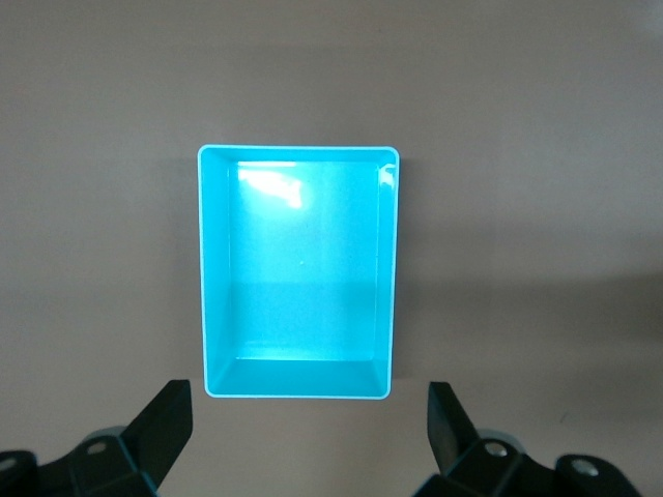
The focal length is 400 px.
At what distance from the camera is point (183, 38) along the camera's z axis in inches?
21.84

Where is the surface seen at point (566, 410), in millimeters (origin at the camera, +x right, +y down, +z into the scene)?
(371, 253, 639)

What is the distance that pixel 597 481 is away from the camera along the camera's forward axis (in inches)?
3.57

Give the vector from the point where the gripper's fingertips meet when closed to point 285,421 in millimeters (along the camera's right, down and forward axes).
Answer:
(-68, 207, 474)

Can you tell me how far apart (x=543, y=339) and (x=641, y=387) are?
0.18 meters

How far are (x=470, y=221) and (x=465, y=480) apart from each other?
0.54 metres

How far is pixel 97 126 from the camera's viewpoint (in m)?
0.57

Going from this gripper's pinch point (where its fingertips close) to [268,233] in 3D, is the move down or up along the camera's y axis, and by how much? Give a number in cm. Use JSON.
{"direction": "up", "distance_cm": 9.1}

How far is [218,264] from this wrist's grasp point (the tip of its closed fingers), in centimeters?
41.9

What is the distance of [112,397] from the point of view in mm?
629

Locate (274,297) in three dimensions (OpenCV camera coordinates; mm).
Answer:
(-92, 68, 607)

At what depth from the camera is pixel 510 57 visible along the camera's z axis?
0.56m

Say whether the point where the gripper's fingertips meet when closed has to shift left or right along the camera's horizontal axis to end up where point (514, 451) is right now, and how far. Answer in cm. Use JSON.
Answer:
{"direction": "right", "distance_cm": 5.7}

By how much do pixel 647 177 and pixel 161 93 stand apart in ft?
2.35

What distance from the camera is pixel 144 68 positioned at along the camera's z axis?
0.56 meters

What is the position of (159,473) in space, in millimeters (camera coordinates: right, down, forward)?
(-55, 69, 124)

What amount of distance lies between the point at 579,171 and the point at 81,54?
73.2 cm

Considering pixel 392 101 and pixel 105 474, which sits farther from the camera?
pixel 392 101

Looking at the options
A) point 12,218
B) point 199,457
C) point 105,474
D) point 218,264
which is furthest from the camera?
point 199,457

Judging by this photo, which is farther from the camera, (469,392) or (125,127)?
(469,392)

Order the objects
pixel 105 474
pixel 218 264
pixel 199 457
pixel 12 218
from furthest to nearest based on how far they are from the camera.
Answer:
1. pixel 199 457
2. pixel 12 218
3. pixel 218 264
4. pixel 105 474

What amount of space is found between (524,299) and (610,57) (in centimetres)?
36.5

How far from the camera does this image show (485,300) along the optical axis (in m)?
0.61

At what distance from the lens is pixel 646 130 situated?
1.894 feet

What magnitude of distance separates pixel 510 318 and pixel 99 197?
0.64m

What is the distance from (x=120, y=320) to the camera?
61.2 cm

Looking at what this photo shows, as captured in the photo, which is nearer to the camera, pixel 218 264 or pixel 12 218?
pixel 218 264
